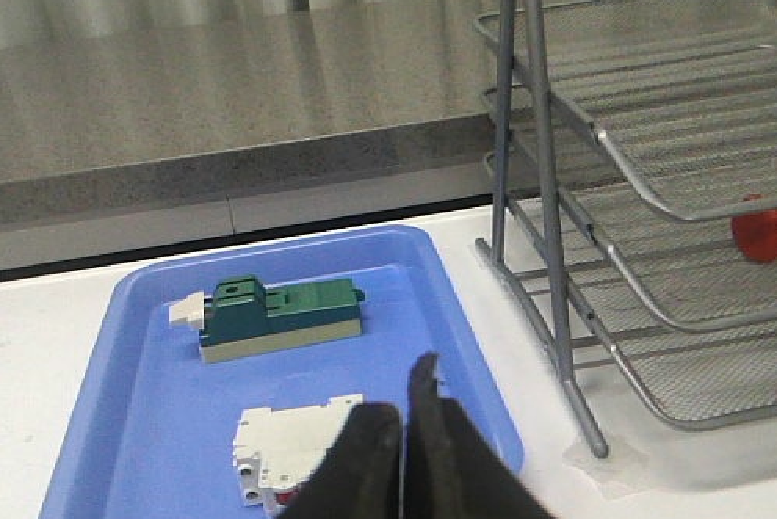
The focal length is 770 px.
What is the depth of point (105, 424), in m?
0.496
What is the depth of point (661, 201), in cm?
36.1
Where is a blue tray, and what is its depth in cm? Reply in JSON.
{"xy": [143, 491], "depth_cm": 46.1}
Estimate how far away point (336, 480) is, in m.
0.091
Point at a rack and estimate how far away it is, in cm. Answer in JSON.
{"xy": [666, 112], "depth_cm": 49.2}
